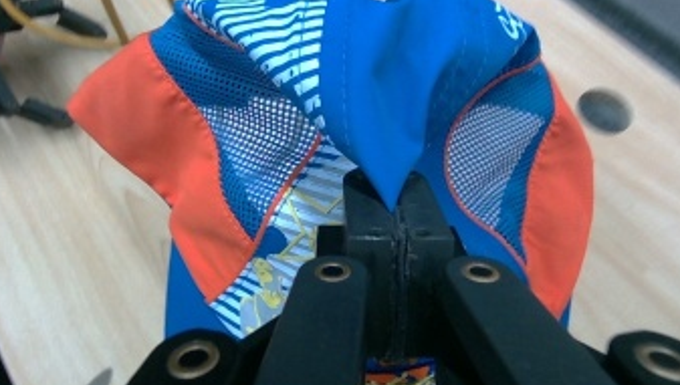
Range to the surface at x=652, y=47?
119.9 centimeters
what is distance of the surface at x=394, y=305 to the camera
8.4 centimeters
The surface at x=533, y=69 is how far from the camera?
12.9 centimeters
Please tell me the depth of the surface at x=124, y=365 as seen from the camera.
31.2 centimeters
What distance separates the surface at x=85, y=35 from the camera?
41.5 centimeters
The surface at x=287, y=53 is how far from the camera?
9.8 centimeters
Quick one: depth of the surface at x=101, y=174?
37.0 centimeters
